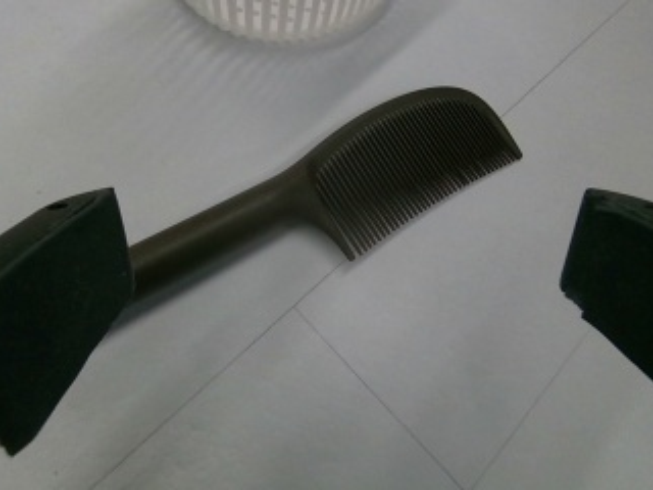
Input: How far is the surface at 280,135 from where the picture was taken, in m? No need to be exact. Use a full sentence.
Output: The range from the camera to the surface at 280,135 is 0.19 m.
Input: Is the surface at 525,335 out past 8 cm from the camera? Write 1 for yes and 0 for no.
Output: 1
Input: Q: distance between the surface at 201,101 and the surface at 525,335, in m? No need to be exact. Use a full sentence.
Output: Between the surface at 201,101 and the surface at 525,335, the distance is 0.17 m.
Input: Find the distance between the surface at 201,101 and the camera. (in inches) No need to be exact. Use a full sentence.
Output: The surface at 201,101 appears at a camera distance of 8 in.
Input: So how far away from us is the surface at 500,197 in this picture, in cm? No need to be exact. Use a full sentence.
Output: Relative to the camera, the surface at 500,197 sits at a depth of 20 cm.
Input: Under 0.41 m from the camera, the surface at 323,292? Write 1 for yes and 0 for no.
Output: 1
